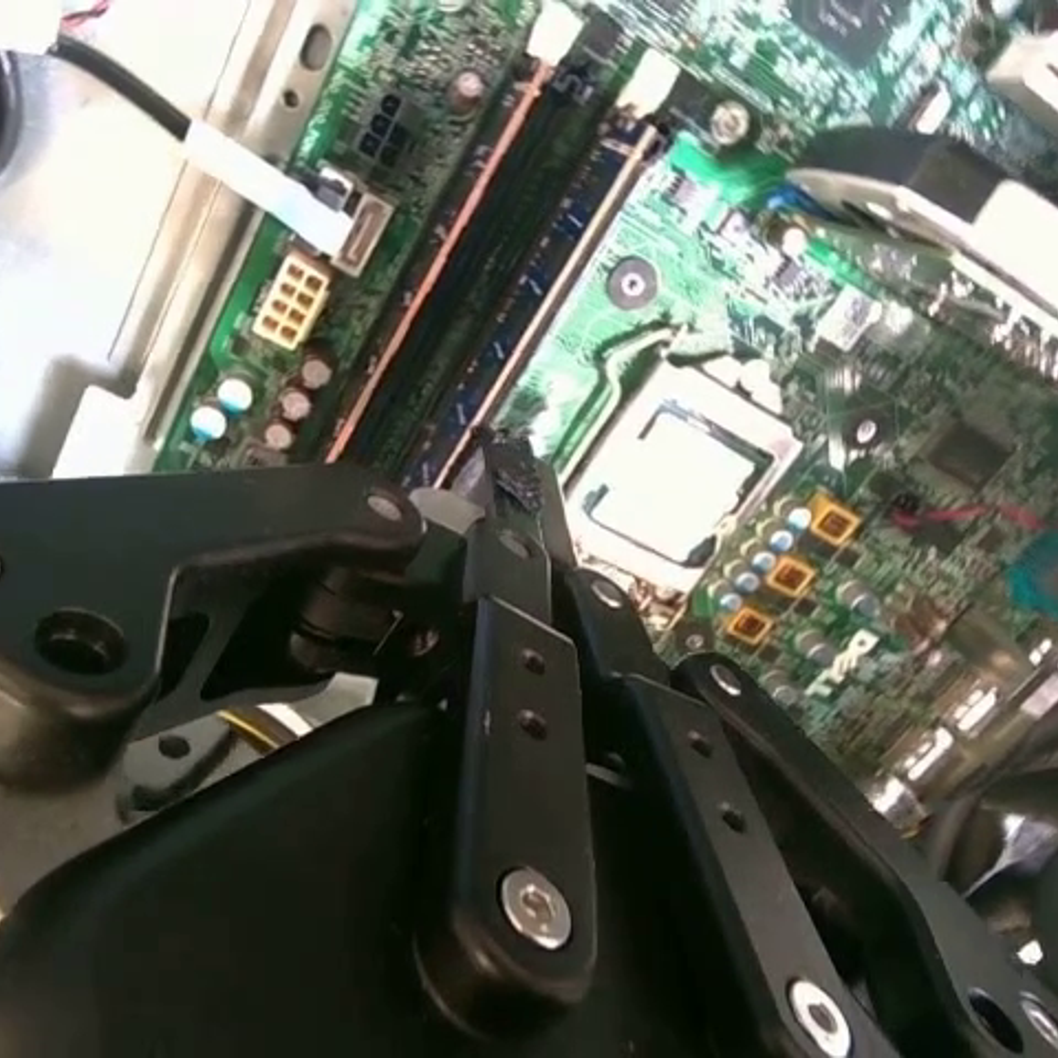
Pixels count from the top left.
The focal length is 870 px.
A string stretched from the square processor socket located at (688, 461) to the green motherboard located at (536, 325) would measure 6.5 centimetres.
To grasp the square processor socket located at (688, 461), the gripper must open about 5.4 centimetres.
